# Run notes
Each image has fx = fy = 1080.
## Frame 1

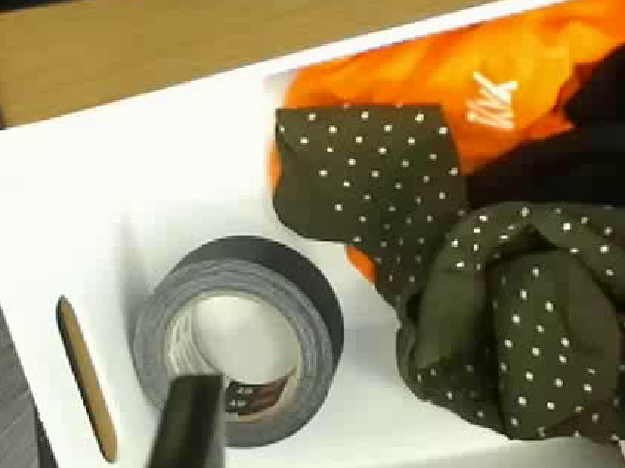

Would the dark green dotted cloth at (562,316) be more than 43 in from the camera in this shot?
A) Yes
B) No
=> B
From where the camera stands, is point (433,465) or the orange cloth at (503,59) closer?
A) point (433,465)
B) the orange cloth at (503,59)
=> B
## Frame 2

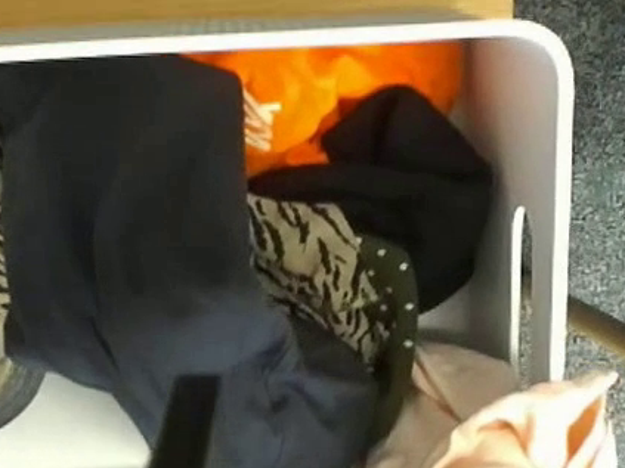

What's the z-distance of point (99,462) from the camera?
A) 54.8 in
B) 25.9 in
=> B
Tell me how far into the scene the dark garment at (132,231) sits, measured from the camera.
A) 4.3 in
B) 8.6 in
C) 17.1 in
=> C
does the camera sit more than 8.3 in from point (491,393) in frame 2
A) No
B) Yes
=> B
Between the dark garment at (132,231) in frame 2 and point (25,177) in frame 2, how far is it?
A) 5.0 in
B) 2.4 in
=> B
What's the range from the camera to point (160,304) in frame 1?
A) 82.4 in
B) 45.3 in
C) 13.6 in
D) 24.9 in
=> D
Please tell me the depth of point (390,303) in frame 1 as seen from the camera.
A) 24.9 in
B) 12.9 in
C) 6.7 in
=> A
